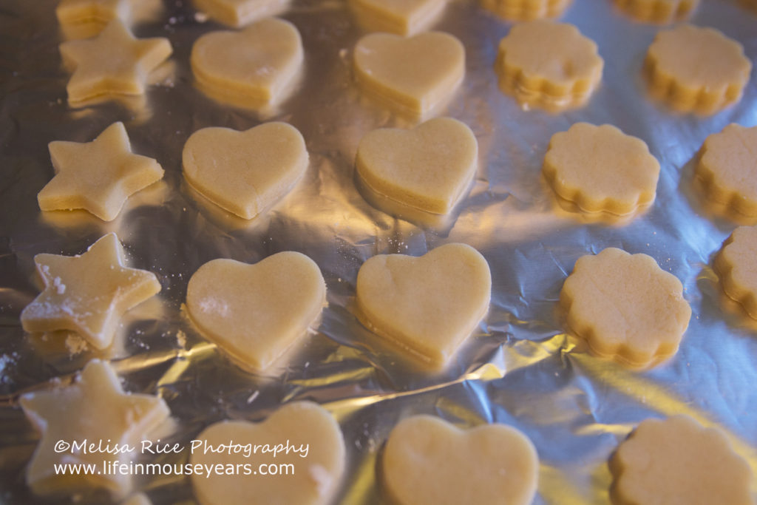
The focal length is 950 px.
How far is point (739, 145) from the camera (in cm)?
30.9
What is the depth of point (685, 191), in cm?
30.6
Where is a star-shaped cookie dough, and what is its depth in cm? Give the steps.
Location: (88, 426)
Opposite edges: (27, 476), (148, 395)
Span in the image = √((148 - 27)² + (476 - 395)²) = 146 px
True span ≈ 3.8 cm
Depth = focal length × true span / span in the image = 950 × 3.8 / 146 = 24.7 cm
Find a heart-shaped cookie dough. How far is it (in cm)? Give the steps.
Location: (256, 304)
Opposite edges: (191, 316), (325, 292)
Span in the image = √((325 - 191)² + (316 - 292)²) = 136 px
True span ≈ 3.8 cm
Depth = focal length × true span / span in the image = 950 × 3.8 / 136 = 26.5 cm
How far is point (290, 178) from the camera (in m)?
0.30
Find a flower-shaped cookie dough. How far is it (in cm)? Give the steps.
Location: (625, 307)
Opposite edges: (571, 275), (680, 341)
Span in the image = √((680 - 571)² + (341 - 275)²) = 127 px
True span ≈ 3.7 cm
Depth = focal length × true span / span in the image = 950 × 3.7 / 127 = 27.7 cm
